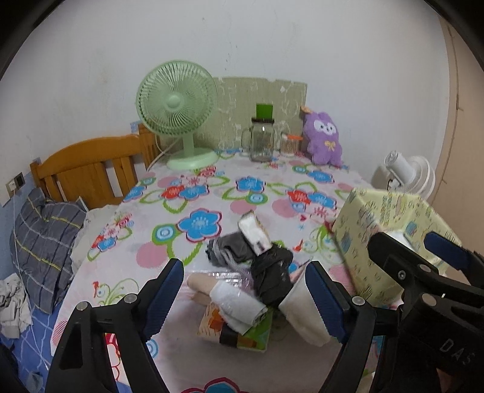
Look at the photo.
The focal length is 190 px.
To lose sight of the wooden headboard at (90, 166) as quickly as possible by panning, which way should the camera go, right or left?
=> Right.
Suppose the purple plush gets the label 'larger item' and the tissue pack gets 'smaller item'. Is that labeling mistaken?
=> No.
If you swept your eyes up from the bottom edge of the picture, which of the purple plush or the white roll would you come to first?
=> The white roll.
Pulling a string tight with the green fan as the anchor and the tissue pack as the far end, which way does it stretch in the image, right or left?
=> Right.
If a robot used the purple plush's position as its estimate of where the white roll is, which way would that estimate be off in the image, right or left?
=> Right.
